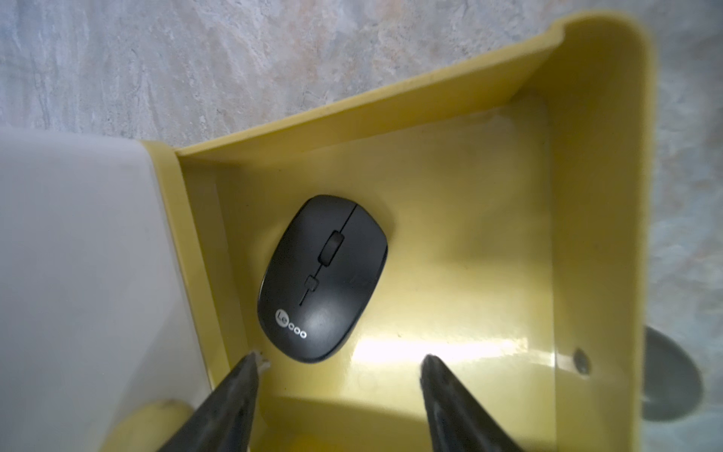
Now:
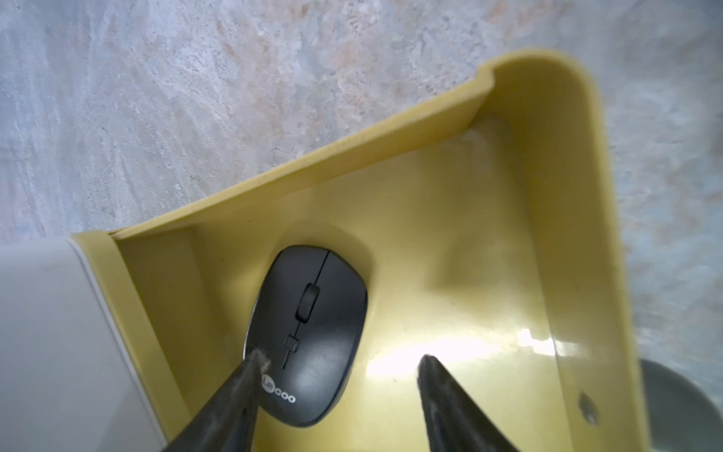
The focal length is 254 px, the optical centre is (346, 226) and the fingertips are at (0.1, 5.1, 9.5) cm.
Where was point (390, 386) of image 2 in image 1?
[393, 339]
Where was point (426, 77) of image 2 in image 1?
[463, 40]
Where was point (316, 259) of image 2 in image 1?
[343, 210]
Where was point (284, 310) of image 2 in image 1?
[306, 253]
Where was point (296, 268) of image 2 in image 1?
[323, 216]
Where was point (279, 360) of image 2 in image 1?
[297, 297]
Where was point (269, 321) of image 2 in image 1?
[290, 262]
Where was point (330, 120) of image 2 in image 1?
[364, 71]
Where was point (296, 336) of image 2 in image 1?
[316, 277]
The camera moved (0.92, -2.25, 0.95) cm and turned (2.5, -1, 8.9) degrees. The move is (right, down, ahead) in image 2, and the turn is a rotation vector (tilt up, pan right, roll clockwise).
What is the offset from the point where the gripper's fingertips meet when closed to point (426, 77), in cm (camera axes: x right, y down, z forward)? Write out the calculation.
Same point in image 1: (463, 40)
Lens distortion: small
With the camera's turn undone = (463, 40) rotated by (-2.5, 1, -8.9) degrees = (436, 40)
Shift in y = 40 - 77 = -37 px
Pixels from centre = 40 - 226 = -186 px
Depth = (focal length · move down - pixels from centre · move ahead) / shift = (254 · (-2.25) - (-186) · 0.95) / (-37) = (-571.5 - (-176.7)) / (-37) = -394.8 / (-37) = 10.7 cm
Right of the camera ≈ 3.4 cm
Down from the camera ≈ -5.9 cm
Offset = (right, down, depth) - fingertips = (3.4, -5.9, 10.7) - (0.1, 5.1, 9.5) = (3.3, -11.0, 1.2) cm
Is that point where the fingertips would close? no
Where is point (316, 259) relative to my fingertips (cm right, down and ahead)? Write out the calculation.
Same point in image 1: (343, 210)
Lens distortion: small, but non-square pixels can throw off triangulation
Estimated depth ≈ 13.3 cm
Right of the camera = (x - centre x) · depth / focal length = (316 - 346) · 13.3 / 254 = -1.6 cm
Down from the camera = (y - centre y) · depth / focal length = (259 - 226) · 13.3 / 254 = 1.7 cm
Offset = (right, down, depth) - fingertips = (-1.6, 1.7, 13.3) - (0.1, 5.1, 9.5) = (-1.7, -3.4, 3.8) cm
Is that point where the fingertips would close? no
